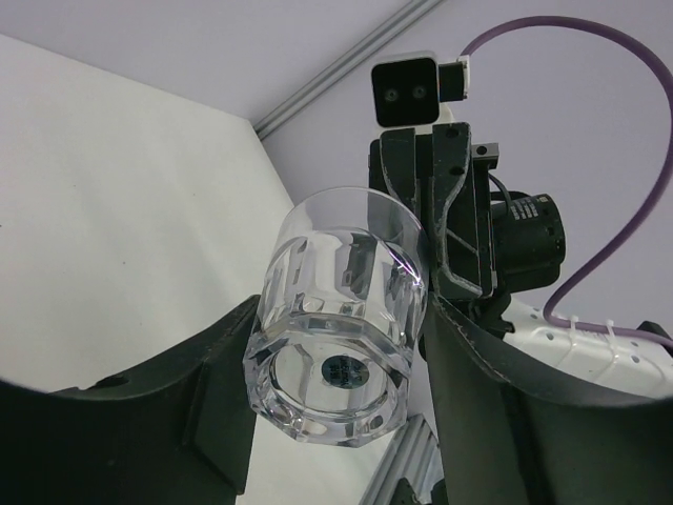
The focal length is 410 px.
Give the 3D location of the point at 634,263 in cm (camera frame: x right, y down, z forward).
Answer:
(52.0, 1.8, 72.2)

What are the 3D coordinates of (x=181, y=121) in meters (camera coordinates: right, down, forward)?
(-0.264, -0.217, 0.672)

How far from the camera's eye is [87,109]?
50.5cm

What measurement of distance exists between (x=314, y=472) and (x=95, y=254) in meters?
0.374

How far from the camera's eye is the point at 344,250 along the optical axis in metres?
0.120

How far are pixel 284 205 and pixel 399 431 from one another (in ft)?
1.650

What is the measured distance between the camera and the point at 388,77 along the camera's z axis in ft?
0.856

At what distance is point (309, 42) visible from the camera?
753 mm

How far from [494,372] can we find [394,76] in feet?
0.742

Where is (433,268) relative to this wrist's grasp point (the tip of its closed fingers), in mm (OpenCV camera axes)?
(34, -13, 9)

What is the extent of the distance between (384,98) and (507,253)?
135 mm

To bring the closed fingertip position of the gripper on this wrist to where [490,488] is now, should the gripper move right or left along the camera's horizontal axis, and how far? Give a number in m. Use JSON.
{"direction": "right", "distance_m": 0.027}

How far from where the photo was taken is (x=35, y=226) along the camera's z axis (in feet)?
1.237

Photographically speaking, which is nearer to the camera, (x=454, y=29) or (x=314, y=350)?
(x=314, y=350)

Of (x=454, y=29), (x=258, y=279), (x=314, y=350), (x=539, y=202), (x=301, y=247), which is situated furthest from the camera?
(x=454, y=29)

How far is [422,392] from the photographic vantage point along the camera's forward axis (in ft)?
2.911

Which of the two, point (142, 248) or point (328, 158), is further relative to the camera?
point (328, 158)

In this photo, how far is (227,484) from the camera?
9.9 centimetres

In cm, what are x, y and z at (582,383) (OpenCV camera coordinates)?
(4.3, 2.3, 7.2)

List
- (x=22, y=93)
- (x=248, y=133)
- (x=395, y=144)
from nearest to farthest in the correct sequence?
(x=395, y=144) < (x=22, y=93) < (x=248, y=133)

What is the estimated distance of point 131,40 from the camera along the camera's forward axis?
547 mm

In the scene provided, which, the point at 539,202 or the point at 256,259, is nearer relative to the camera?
the point at 539,202

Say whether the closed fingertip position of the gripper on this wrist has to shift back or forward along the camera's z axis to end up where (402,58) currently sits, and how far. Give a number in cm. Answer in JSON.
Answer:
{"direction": "forward", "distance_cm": 10.8}

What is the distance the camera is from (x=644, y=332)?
39.4cm

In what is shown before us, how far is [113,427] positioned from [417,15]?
0.914m

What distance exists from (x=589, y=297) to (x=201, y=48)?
79.3 centimetres

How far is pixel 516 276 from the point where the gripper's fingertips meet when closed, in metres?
0.192
